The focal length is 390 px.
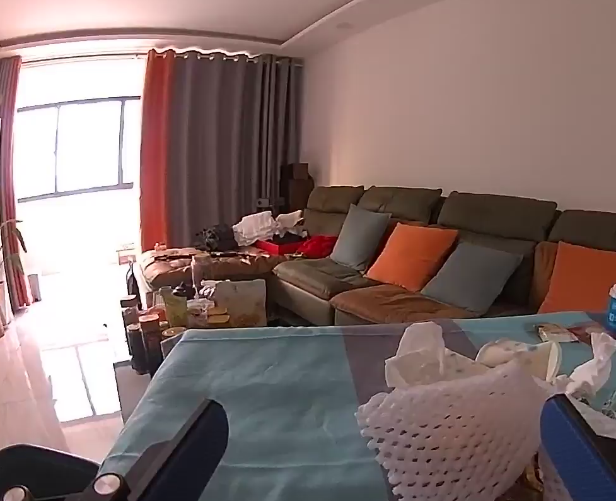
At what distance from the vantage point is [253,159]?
3.948 metres

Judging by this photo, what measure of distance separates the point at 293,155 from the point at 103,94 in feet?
7.347

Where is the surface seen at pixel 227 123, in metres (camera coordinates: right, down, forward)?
(-0.856, -1.294, 3.759)

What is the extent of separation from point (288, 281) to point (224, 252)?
834 mm

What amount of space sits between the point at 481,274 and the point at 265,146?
115.67 inches

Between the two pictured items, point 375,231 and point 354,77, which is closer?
point 375,231

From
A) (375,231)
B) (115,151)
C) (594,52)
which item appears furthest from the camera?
(115,151)

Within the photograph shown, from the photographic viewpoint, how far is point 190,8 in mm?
2650

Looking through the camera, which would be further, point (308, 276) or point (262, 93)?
point (262, 93)

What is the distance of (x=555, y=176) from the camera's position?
5.643ft

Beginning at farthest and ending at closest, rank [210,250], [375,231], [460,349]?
[210,250]
[375,231]
[460,349]

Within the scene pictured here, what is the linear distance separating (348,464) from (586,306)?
136.9 centimetres

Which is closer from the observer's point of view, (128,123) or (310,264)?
(310,264)

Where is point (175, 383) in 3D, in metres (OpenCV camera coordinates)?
(-0.128, 0.119, 0.332)

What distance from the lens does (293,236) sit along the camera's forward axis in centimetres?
311.8

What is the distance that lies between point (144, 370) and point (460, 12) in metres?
2.761

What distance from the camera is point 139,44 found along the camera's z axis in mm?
3083

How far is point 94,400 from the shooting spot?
63.50 inches

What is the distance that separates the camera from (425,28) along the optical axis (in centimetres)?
248.5

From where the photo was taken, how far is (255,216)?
129.51 inches

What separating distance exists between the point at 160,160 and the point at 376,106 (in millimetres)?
2047

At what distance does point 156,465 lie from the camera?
0.073 m

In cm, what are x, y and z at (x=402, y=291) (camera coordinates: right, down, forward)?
(46.7, 20.0, 186.7)
